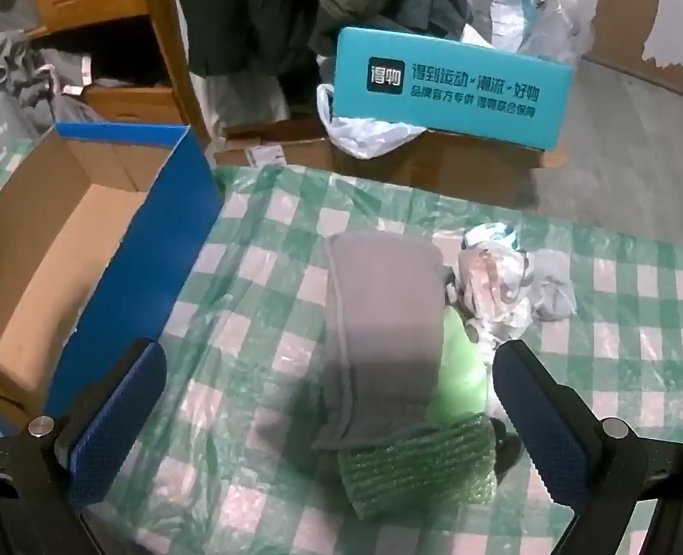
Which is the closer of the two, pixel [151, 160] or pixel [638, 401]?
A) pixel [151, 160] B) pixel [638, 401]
B) pixel [638, 401]
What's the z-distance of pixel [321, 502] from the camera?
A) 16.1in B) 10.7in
B) 10.7in
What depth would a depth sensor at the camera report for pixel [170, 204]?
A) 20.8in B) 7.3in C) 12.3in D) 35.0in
C) 12.3in
